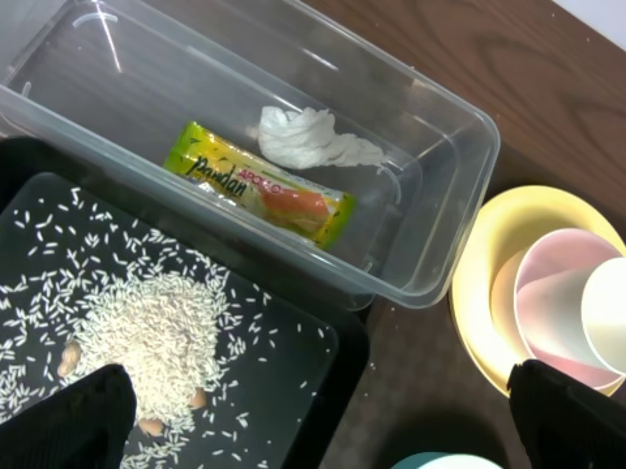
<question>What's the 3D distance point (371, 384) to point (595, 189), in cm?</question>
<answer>approx. 29.0 cm</answer>
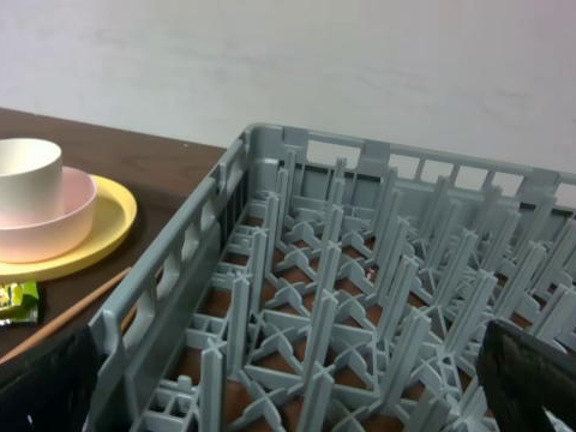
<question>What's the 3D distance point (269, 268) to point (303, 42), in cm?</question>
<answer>approx. 33.4 cm</answer>
